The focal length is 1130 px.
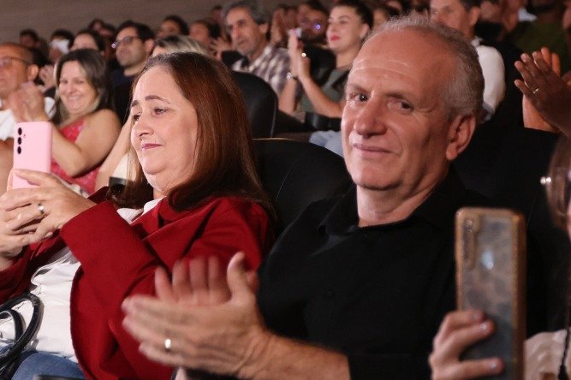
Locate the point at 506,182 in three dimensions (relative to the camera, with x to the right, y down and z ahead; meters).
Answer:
(0.33, -0.01, 1.69)

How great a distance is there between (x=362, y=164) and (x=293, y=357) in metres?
0.32

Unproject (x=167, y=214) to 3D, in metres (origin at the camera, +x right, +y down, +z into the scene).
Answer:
(-0.19, 0.04, 1.85)

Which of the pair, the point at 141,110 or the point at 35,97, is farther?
the point at 35,97

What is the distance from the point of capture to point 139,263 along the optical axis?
5.32 feet

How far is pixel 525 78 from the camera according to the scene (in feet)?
6.84

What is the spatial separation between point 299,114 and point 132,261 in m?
3.60

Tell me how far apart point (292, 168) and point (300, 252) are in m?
0.39

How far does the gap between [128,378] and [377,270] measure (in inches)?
15.5

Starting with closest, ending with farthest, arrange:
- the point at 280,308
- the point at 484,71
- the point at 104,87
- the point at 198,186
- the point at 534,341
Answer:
the point at 534,341
the point at 280,308
the point at 198,186
the point at 484,71
the point at 104,87

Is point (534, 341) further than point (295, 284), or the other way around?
point (295, 284)

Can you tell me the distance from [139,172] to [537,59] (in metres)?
0.79

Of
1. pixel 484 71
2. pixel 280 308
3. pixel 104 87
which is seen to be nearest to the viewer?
pixel 280 308

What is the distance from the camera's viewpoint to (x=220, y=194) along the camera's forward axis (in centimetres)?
183

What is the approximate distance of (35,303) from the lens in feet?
6.05

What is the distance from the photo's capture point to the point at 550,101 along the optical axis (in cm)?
206

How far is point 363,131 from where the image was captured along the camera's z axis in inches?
60.6

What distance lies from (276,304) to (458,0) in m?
2.58

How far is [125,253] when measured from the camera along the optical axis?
1629 millimetres

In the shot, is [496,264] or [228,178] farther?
[228,178]

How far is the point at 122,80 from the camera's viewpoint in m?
5.92

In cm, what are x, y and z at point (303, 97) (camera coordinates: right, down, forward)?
(8, -42, 520)

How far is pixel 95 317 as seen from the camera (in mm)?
1667
